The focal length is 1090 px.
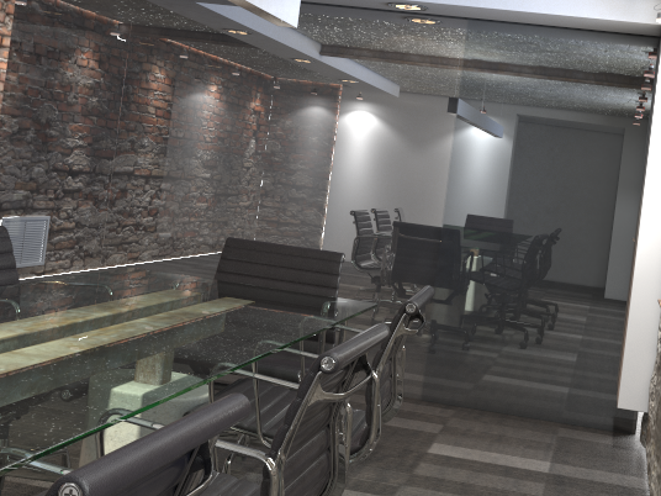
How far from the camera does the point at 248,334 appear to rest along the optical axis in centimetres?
284

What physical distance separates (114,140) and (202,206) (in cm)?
64

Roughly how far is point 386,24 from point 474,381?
1933 mm

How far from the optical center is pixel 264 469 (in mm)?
1980

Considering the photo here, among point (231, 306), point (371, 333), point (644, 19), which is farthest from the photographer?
point (644, 19)

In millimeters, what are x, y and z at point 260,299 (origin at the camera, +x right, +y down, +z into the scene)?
(-221, 162, 3557)

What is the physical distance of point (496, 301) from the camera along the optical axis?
222 inches

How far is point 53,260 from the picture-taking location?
20.6 ft

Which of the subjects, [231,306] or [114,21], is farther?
[114,21]

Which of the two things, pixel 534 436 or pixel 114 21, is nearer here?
pixel 534 436

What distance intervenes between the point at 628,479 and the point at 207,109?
295 cm

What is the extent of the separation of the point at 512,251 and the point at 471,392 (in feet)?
2.50

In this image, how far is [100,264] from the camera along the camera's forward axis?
622 cm

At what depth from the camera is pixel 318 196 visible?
5.88 m

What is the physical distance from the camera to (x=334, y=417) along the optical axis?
2.43m

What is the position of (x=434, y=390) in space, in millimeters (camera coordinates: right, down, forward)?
(544, 738, 5739)

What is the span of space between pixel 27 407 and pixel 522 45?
164 inches

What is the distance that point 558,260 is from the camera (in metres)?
5.54

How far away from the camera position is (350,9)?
5.79m

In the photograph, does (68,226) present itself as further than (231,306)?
Yes

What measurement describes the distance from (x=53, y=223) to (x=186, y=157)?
0.87 meters

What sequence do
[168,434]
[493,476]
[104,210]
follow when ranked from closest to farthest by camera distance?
1. [168,434]
2. [493,476]
3. [104,210]

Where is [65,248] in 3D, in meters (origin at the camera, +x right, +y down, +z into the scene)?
(-1.47, 0.00, 6.27)
